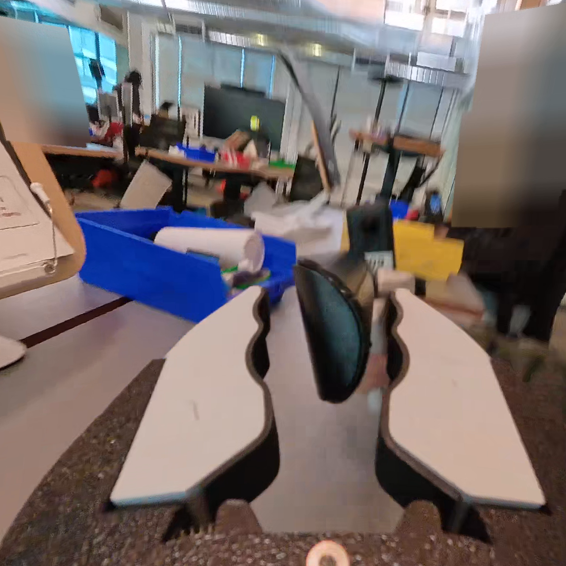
Seen from the camera, of the point at (6, 349) and the point at (541, 306) the further one is the point at (541, 306).
Seen from the camera, of the point at (391, 84) and the point at (187, 445) the further one is the point at (391, 84).
Seen from the camera, of the point at (422, 270) and the point at (166, 482) the further one is the point at (422, 270).
Measured point to point, the point at (391, 84) and the point at (422, 270) are 157.3 in apart.
In camera coordinates, the point at (143, 330) has a depth of 19.0 in.
Taking depth into account, the point at (187, 445) and the point at (143, 330) are 17.4 in apart.
